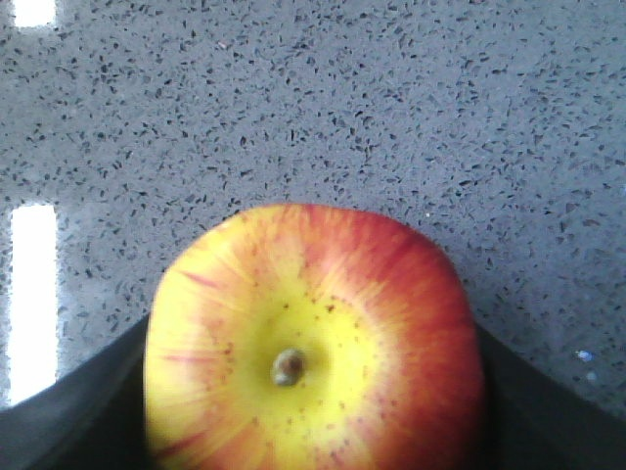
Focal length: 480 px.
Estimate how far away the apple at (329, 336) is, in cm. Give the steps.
Physical size ≈ 5.6 cm
Edges: (147, 336), (475, 336)
Size in the image = 475 − 147 = 328 px
Depth = focal length × physical size / size in the image = 480 × 5.6 / 328 = 8.2 cm
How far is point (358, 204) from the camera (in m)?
0.15
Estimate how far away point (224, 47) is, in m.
0.17
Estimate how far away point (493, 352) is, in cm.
9.0
